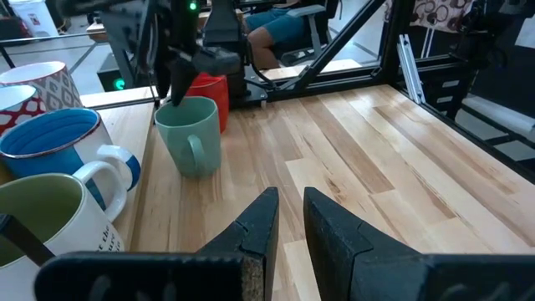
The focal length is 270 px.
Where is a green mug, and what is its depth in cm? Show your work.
Location: (196, 155)
Opposite edges: (167, 146), (219, 128)
Size in pixels = √((219 − 167)² + (146 − 128)²) = 55 px
Actual size ≈ 7.5 cm
Distance = focal length × actual size / size in pixels = 270 × 7.5 / 55 = 36.8 cm
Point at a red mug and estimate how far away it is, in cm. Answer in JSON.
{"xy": [22, 105], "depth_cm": 30.9}
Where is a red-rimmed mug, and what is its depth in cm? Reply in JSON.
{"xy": [45, 75], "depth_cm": 37.3}
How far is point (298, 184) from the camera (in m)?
0.393
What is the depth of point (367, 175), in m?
0.402
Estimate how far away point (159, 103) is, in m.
0.558
